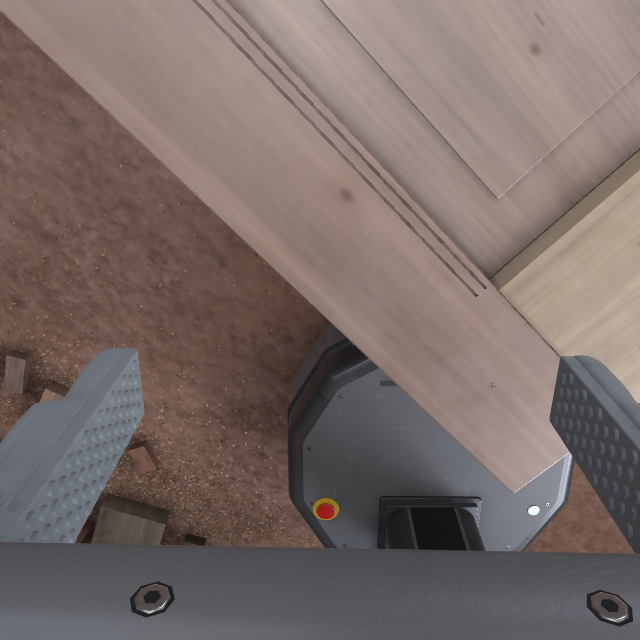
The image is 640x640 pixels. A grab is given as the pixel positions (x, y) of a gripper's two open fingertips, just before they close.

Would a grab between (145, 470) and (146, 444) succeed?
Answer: No

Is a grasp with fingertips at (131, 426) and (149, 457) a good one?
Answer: No

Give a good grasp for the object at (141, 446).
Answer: [[126, 459], [163, 454]]

